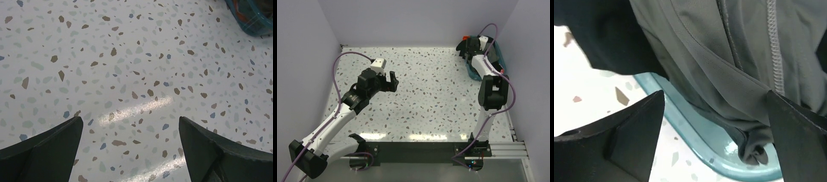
| measured fingertip distance to the dark olive-grey t-shirt at 754,32 | 2 inches |
